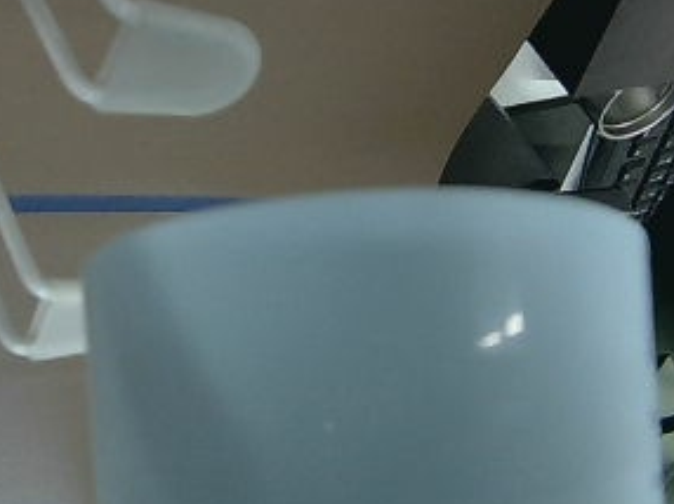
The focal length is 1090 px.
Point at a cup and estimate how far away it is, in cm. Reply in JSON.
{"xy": [375, 448], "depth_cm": 9.7}
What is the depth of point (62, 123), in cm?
39.0
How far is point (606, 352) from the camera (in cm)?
11.0
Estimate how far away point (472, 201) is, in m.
0.10
